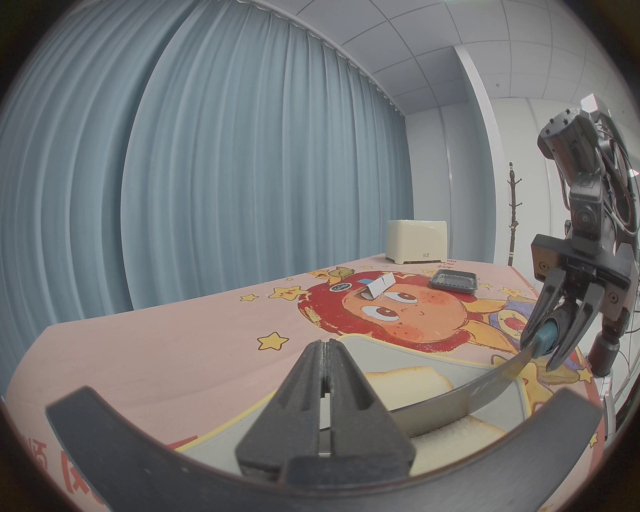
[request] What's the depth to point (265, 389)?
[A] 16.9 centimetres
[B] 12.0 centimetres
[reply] [B]
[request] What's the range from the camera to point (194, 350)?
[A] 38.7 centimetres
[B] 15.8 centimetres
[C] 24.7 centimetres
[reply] [B]
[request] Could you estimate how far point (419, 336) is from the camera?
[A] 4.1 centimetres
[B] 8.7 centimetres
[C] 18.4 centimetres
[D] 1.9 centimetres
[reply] [C]
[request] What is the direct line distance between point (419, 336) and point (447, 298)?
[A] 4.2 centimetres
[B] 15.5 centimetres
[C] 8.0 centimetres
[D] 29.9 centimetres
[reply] [B]
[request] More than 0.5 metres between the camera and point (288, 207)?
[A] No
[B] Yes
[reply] [B]
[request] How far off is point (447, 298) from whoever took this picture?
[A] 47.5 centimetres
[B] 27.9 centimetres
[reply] [B]
